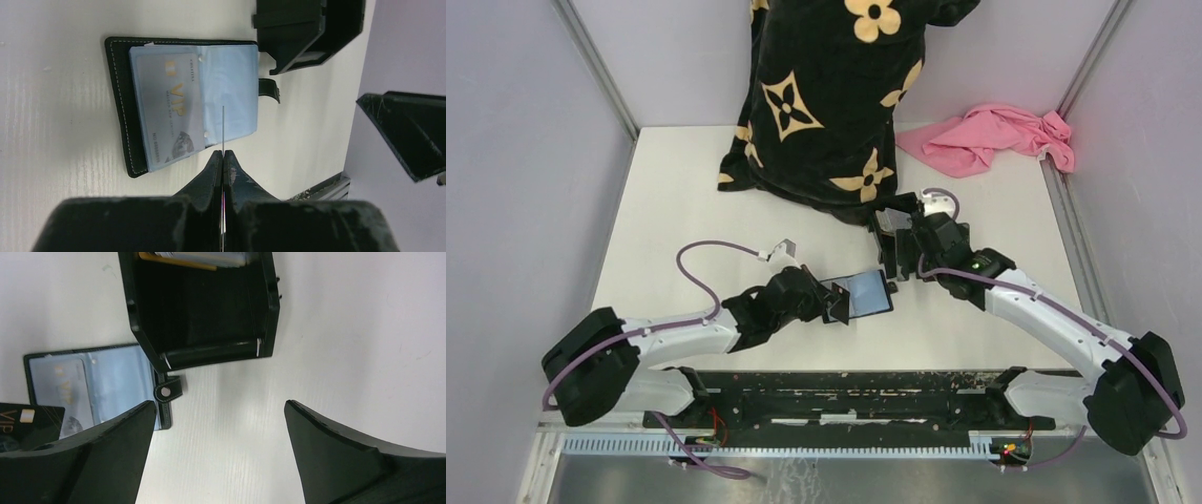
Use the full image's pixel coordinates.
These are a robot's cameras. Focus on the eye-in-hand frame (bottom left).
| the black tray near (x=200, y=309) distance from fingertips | 14 centimeters |
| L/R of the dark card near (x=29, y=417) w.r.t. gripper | Left |
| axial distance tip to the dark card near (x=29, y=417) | 2 centimeters |
